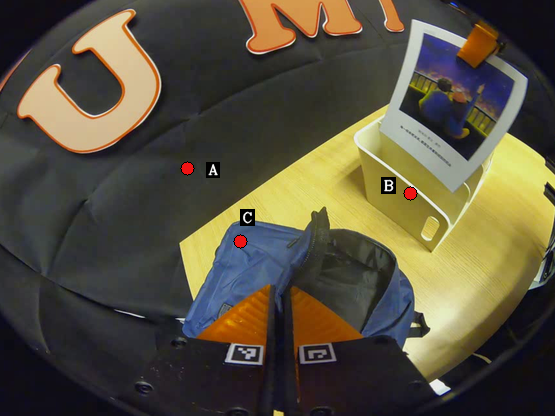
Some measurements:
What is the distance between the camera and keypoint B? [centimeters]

Approx. 29.3 cm.

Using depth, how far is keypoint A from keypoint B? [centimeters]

Approx. 47.8 cm.

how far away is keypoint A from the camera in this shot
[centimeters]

Approx. 46.3 cm.

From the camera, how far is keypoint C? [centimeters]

Approx. 41.5 cm.

